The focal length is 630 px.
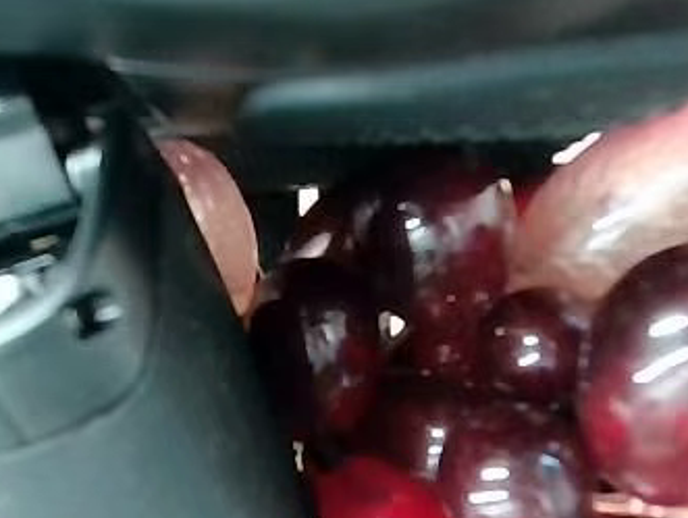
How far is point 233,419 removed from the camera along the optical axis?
0.065m

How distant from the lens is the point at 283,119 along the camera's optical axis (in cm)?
6.3

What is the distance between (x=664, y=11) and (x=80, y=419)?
0.057 metres

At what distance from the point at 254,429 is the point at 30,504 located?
2.5cm

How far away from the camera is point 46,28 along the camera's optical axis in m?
0.047

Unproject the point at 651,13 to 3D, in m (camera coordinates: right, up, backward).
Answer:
(0.023, 0.018, -0.054)

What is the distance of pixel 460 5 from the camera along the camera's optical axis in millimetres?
50

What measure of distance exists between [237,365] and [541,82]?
0.040 metres

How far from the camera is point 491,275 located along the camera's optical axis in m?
0.085

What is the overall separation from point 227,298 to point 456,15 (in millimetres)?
37

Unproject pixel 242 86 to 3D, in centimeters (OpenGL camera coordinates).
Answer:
(-0.9, 1.5, -5.7)

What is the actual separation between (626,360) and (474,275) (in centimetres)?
2.0

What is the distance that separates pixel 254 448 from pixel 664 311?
0.159 ft

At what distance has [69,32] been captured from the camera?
0.158ft

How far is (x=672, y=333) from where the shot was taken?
2.87 inches

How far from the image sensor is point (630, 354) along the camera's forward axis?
75mm

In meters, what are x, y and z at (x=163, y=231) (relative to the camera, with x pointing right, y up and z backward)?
(-0.017, 0.003, -0.058)

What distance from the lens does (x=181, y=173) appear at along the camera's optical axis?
0.080 metres
